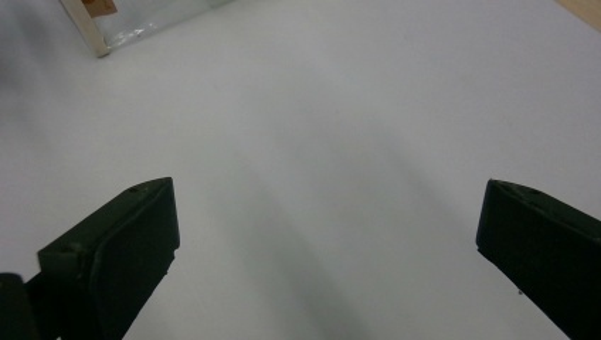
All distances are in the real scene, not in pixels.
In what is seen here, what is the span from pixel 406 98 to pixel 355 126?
0.05 m

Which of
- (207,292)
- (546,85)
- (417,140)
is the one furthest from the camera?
(546,85)

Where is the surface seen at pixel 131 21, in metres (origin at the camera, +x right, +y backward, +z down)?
(-0.137, -0.248, -0.120)

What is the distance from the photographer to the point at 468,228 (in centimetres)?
19.6

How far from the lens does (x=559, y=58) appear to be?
0.25 meters

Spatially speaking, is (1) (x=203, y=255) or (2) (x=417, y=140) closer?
(1) (x=203, y=255)

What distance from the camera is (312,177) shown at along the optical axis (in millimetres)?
204

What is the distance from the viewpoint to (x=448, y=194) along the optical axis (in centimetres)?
20.4

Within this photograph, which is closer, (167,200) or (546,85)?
(167,200)

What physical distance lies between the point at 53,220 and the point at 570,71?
0.39 meters

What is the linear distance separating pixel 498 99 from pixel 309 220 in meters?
0.17

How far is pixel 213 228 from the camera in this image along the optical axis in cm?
18.9

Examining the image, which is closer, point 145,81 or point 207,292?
point 207,292

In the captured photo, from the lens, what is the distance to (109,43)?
0.24 metres

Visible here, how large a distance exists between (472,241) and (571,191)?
0.276 feet

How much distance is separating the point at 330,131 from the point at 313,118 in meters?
0.02

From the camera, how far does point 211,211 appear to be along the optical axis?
193 mm

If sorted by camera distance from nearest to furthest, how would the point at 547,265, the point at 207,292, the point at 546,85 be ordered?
the point at 547,265 < the point at 207,292 < the point at 546,85

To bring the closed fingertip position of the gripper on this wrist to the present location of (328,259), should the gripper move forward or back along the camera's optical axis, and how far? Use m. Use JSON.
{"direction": "forward", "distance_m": 0.073}

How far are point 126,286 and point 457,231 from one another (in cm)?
19.0

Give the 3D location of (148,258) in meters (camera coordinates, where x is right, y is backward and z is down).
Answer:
(-0.035, -0.072, 0.021)

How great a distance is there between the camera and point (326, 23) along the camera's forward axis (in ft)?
0.84

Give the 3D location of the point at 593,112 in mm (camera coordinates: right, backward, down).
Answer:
(225, -235, -44)

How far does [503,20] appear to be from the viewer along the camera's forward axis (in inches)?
10.47

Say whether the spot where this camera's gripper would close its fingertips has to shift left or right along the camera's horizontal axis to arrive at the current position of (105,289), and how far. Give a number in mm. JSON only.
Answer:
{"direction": "left", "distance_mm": 46}

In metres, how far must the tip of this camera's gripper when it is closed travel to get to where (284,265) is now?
0.09

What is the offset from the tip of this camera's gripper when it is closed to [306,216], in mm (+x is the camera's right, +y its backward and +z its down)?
(-4, -82, 23)
